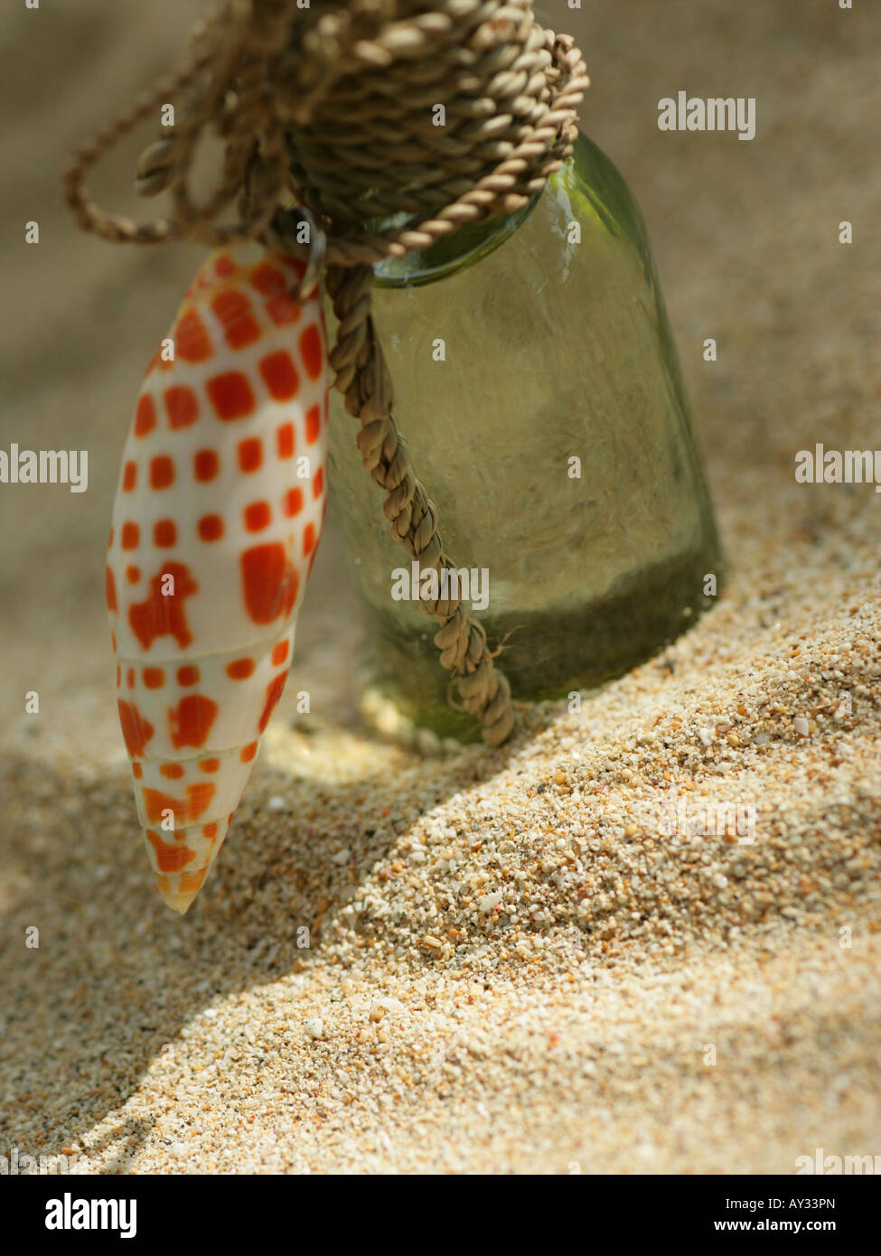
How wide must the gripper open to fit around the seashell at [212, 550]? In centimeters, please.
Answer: 1.6 centimeters
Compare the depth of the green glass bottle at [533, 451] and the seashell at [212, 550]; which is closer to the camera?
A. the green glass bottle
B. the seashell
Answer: B
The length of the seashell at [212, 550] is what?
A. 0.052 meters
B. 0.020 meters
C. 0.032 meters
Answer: A
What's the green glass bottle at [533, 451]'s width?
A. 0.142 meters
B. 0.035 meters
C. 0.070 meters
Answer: B
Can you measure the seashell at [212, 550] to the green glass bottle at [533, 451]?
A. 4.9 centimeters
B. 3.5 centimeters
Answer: B
